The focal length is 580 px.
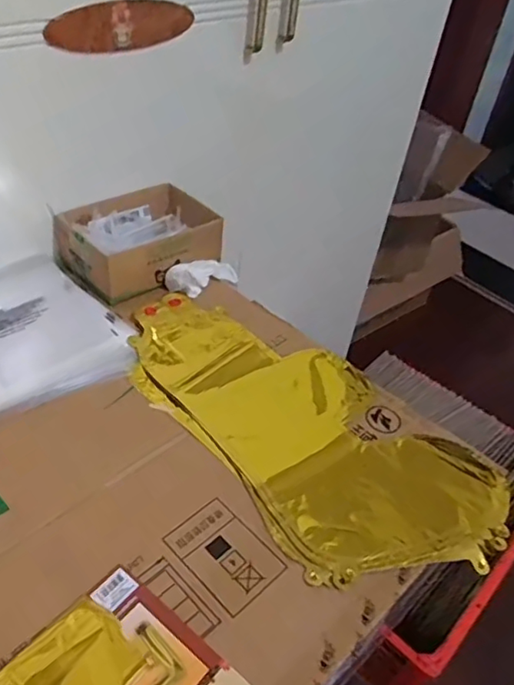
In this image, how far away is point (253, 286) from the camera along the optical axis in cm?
155.2

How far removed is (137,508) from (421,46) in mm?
1002

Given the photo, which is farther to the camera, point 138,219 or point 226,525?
point 138,219

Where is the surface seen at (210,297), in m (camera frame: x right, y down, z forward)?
(-0.060, -0.058, 0.747)

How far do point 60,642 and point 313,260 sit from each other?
46.93 inches

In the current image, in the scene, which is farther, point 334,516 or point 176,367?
point 176,367

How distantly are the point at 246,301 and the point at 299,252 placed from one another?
772 millimetres

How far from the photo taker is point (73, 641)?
39.9 centimetres

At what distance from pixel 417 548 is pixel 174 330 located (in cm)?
35.7

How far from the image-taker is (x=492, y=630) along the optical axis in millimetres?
1353

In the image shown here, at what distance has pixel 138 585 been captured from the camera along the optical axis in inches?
17.64

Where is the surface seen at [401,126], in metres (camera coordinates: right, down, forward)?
(0.293, -0.438, 1.225)

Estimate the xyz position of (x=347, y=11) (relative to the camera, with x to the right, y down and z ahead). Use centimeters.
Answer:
(16.4, -60.0, 110.0)

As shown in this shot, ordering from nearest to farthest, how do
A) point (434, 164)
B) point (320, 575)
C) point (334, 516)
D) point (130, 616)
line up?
point (130, 616) → point (320, 575) → point (334, 516) → point (434, 164)

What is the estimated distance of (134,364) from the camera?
0.64 m

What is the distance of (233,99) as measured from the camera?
1311 millimetres

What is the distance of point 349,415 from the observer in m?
0.64

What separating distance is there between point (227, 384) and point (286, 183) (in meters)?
0.87

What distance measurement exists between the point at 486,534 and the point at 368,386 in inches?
7.87

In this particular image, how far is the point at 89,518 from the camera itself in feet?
1.61

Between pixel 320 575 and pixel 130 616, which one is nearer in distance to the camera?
pixel 130 616

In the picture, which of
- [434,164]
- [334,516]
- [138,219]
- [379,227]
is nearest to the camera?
[334,516]

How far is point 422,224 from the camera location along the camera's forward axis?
1639mm
